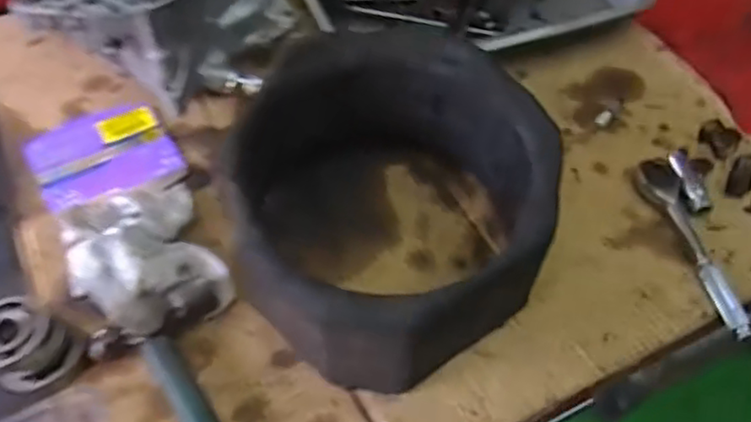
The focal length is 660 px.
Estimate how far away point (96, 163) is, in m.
0.62
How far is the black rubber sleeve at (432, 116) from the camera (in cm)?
54.3
